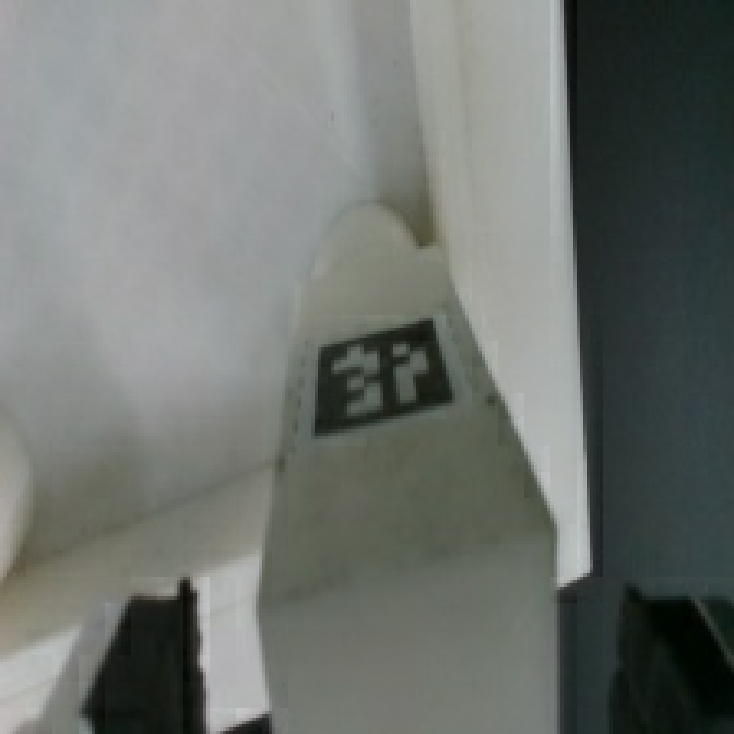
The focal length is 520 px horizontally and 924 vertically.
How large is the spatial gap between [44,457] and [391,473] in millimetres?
126

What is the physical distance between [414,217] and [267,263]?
0.04m

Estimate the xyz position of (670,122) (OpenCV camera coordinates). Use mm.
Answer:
(80, -36, 139)

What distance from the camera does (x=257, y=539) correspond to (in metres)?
0.13

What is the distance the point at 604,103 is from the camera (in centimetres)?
13.7

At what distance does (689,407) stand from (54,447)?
0.19m

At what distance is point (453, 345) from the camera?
0.09 meters

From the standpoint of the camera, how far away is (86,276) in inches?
5.40

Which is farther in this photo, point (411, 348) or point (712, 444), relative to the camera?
point (712, 444)

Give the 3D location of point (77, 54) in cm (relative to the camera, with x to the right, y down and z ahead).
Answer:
(-7.2, -4.2, 12.6)

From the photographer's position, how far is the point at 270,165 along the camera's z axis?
0.13 meters

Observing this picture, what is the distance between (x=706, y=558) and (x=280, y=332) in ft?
0.47

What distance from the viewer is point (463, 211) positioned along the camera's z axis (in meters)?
0.11

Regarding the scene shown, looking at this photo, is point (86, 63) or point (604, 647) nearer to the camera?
point (86, 63)

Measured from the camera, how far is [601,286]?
0.15m

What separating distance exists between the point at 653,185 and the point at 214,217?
0.390 ft

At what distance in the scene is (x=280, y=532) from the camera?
0.198ft

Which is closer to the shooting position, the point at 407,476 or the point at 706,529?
the point at 407,476

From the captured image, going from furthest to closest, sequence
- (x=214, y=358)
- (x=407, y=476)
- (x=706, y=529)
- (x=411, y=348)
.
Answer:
(x=706, y=529), (x=214, y=358), (x=411, y=348), (x=407, y=476)

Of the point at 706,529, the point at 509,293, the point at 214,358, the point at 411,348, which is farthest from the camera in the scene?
the point at 706,529

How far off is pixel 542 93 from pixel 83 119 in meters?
0.11

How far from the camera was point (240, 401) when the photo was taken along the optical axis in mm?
147

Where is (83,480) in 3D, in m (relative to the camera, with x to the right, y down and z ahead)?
(-0.083, 0.019, 0.149)
